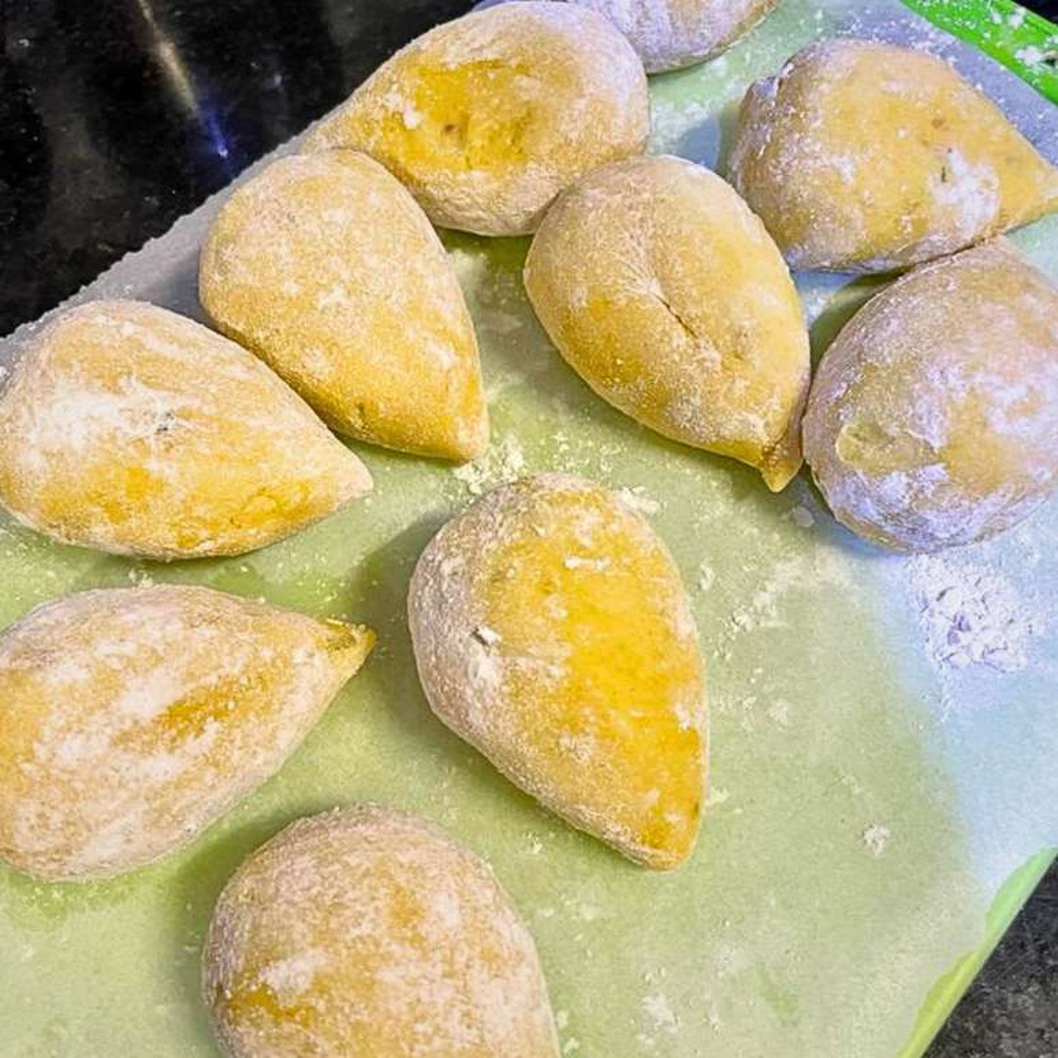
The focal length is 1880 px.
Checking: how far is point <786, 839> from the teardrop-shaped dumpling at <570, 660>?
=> My estimate is 6.8 cm.
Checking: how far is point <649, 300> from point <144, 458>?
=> My estimate is 12.1 cm.
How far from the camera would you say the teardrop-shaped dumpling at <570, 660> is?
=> The camera is 40.2 cm from the teardrop-shaped dumpling at <570, 660>.
